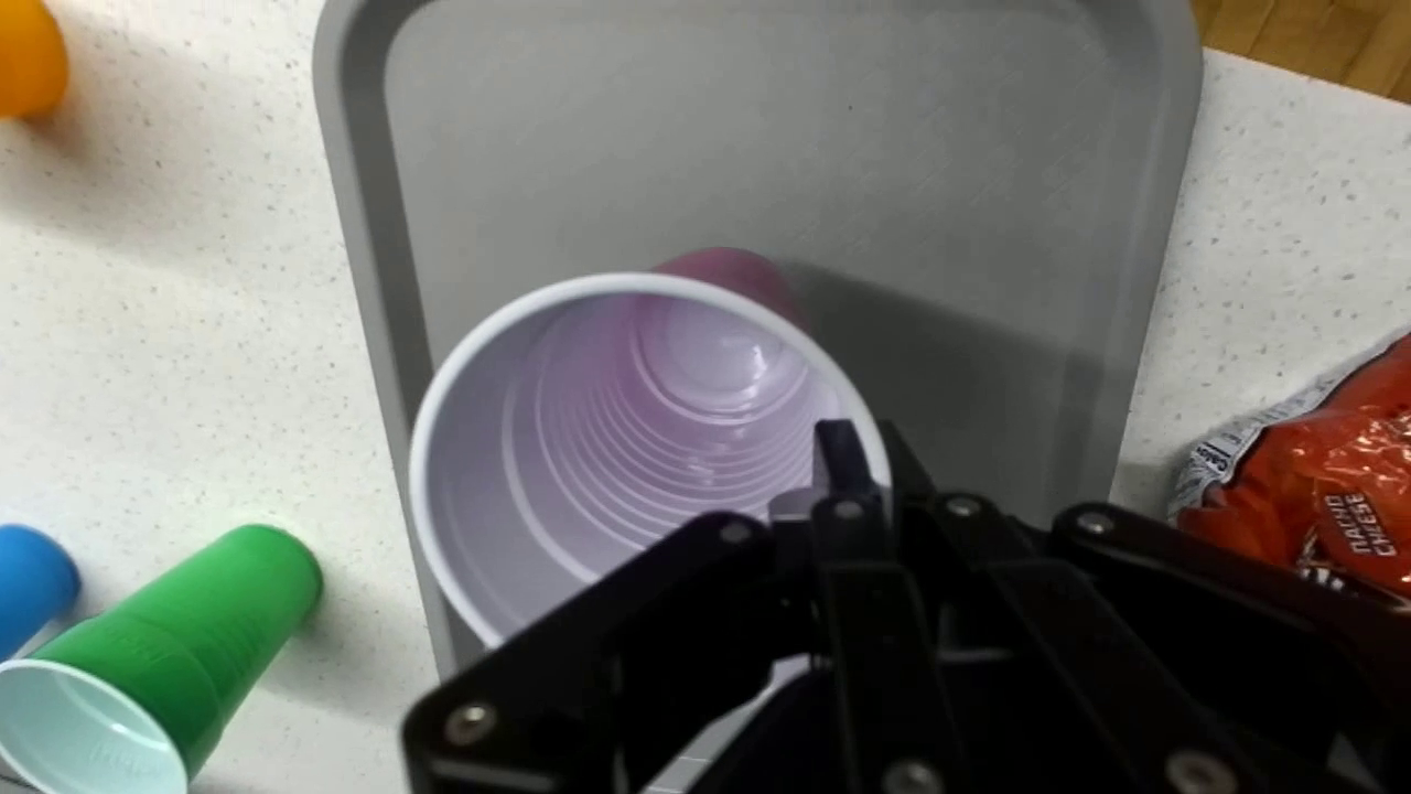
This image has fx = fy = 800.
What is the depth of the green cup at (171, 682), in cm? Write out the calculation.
Actual span ~ 7.6 cm
Edge pixels: (124, 600), (211, 751)
Span in the image = sqrt((211 - 124)**2 + (751 - 600)**2) = 174 px
Distance from the camera = focal length * actual span / span in the image = 800 * 7.6 / 174 = 34.9 cm
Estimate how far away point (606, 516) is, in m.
0.21
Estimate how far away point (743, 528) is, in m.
0.12
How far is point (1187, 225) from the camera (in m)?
0.28
